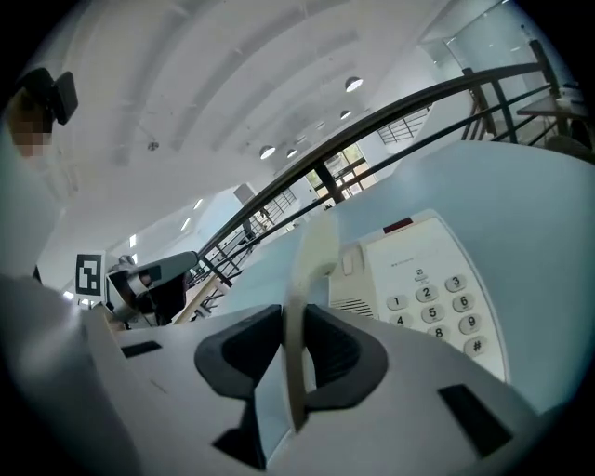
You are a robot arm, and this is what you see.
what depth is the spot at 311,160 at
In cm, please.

66.5 centimeters

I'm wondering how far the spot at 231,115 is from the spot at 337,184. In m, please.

4.242 meters

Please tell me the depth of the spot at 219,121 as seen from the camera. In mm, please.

2848 millimeters

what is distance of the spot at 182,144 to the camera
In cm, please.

261.7 centimeters

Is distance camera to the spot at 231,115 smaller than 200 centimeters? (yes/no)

No

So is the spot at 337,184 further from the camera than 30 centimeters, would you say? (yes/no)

Yes

